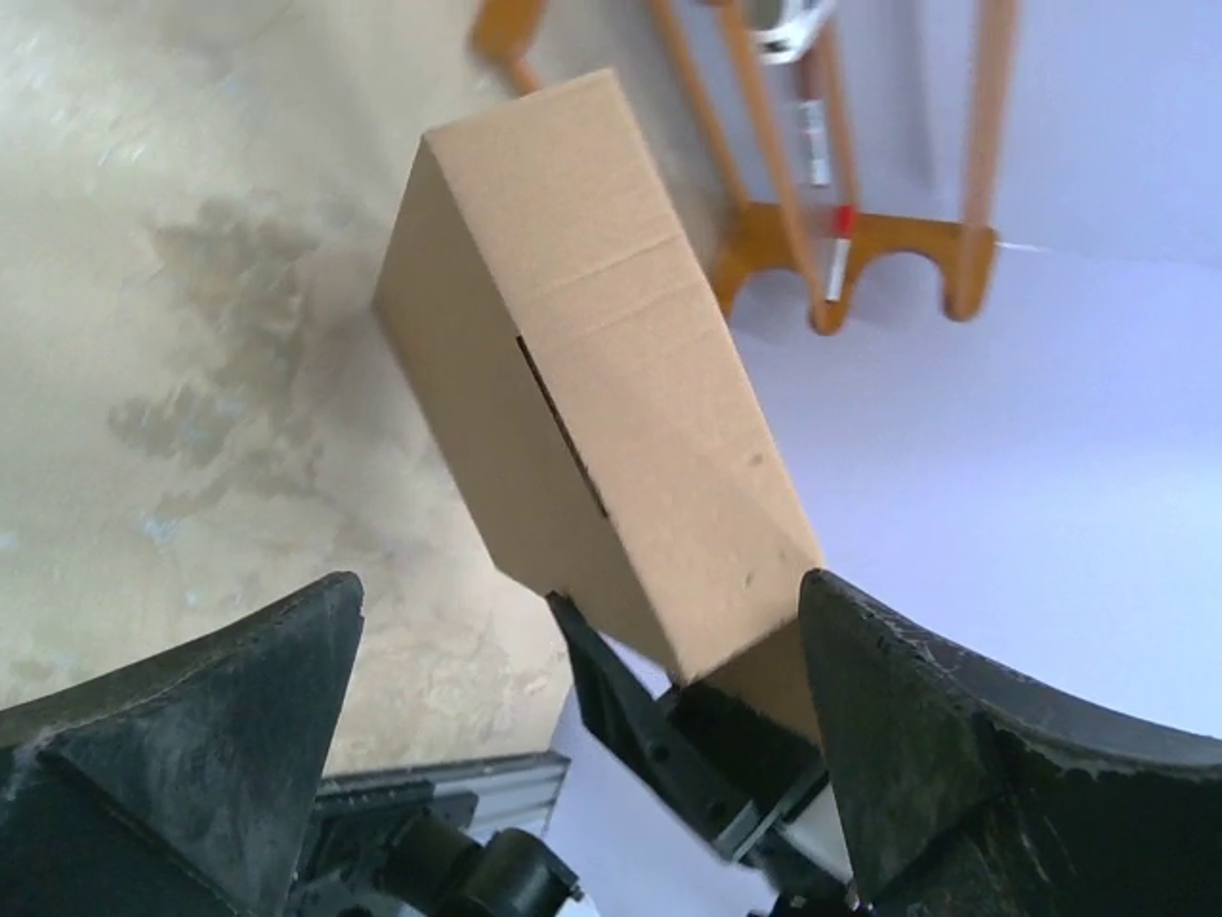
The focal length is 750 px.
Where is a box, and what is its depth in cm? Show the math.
Pixel: (545, 304)
Endpoints: (462, 121), (709, 670)
Span in the image = sqrt((709 - 462)^2 + (670 - 121)^2) = 602 px
Physical span ≈ 18.0 cm
Distance from the camera = focal length * physical span / span in the image = 750 * 18.0 / 602 = 22.4 cm
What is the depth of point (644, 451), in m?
0.23
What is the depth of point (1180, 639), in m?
0.70
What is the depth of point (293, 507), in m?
0.44
